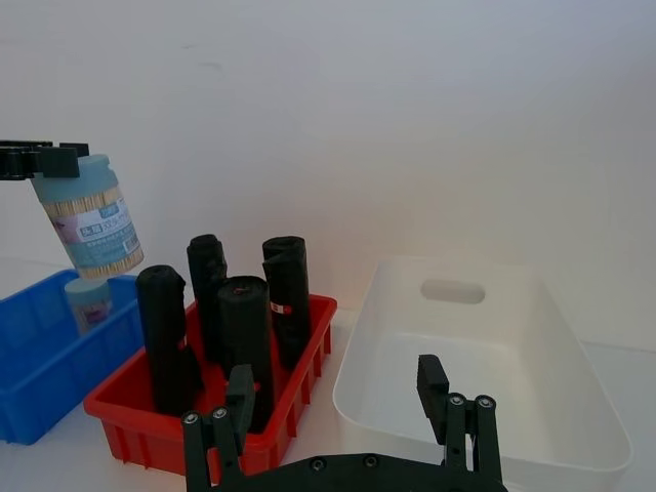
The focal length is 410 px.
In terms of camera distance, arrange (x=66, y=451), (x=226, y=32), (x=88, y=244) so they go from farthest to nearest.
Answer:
(x=226, y=32) > (x=66, y=451) > (x=88, y=244)

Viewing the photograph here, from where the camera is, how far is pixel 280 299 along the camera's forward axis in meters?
0.45

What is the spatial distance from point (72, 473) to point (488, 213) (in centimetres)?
52.8

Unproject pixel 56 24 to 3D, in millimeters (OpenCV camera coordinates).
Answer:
(-390, -322, 579)

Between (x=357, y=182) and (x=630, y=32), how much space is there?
0.33m

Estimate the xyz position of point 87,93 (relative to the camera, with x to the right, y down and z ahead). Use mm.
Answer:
(-364, -233, 610)

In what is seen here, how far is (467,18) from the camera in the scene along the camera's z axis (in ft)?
1.45

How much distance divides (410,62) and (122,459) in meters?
0.52

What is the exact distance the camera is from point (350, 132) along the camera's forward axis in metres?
0.53

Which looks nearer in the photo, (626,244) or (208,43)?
(626,244)

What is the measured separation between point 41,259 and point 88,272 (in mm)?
627

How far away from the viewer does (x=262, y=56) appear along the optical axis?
1.712 feet

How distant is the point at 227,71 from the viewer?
54.2 cm

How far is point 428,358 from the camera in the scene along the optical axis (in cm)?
15.9

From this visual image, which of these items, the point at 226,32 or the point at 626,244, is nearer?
the point at 626,244

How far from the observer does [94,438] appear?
0.40m

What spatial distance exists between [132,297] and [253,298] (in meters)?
0.33

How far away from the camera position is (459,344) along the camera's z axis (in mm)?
528

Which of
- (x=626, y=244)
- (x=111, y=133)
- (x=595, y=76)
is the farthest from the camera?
(x=111, y=133)

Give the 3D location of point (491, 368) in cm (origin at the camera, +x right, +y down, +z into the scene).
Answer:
(20.0, 14.8, 48.7)

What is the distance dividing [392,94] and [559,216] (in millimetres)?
254

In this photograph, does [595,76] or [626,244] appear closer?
[595,76]

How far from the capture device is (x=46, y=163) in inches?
9.60
